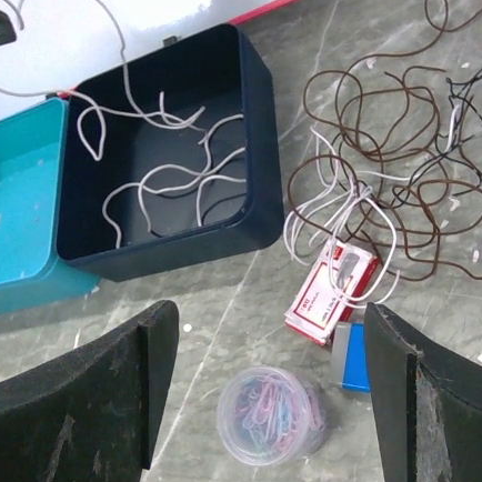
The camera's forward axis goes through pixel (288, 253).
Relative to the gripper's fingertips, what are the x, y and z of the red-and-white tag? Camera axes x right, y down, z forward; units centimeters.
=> (2.6, 2.1, 18.9)
